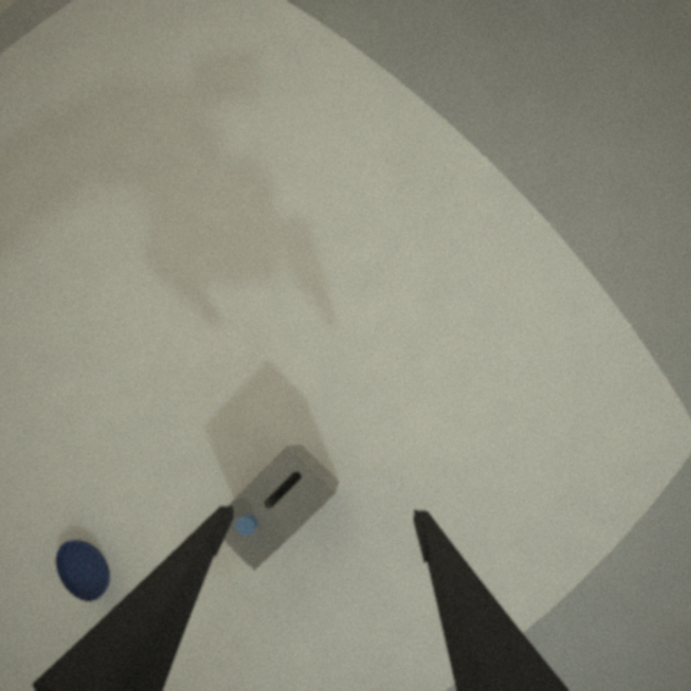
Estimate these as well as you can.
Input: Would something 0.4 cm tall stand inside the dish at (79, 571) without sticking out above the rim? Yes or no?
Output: yes
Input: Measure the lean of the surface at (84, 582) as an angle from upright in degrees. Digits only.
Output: 89
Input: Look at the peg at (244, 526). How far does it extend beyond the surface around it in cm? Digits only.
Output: 0.9
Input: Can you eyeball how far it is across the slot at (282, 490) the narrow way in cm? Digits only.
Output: 0.5
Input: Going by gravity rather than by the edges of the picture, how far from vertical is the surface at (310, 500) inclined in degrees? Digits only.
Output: 90
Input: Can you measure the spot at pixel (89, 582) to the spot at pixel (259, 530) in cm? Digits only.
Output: 18.6
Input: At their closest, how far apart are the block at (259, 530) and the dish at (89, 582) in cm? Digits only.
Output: 12.3
